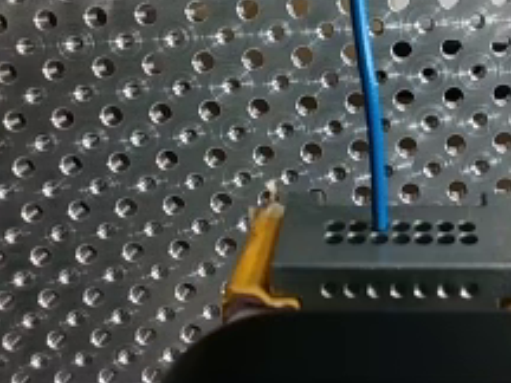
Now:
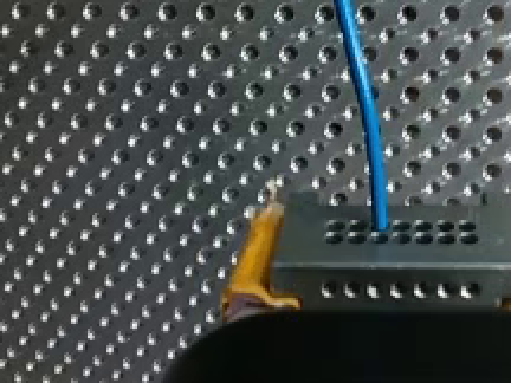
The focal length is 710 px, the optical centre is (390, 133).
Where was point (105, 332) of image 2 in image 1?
out of view
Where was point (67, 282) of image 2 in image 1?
out of view
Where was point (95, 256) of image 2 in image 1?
out of view
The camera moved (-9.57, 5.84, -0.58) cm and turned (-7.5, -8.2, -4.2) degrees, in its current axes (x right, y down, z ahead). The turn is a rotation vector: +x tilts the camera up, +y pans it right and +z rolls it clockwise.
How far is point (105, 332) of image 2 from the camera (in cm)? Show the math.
Match in image 1: out of view, so can't triangulate
Depth ≈ 43.6 cm
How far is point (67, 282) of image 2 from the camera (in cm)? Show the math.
Match in image 1: out of view, so can't triangulate
Depth ≈ 42.7 cm
